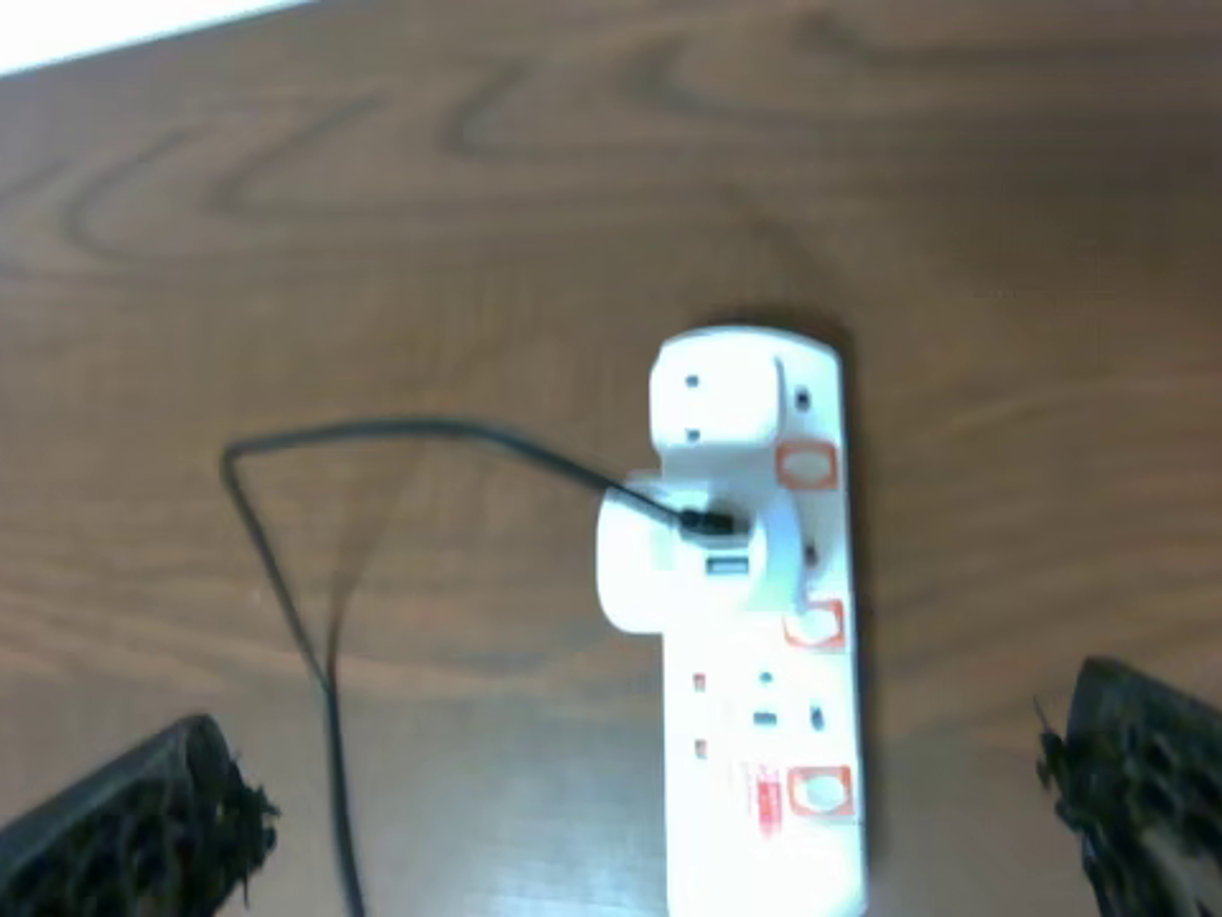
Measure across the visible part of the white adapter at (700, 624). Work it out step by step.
True size ≈ 8.1 cm
Edge pixels: (618, 628), (852, 618)
Size in pixels = √((852 − 618)² + (628 − 618)²) = 234 px
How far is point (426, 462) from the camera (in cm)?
36.3
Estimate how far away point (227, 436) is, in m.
0.397
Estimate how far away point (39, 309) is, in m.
0.450
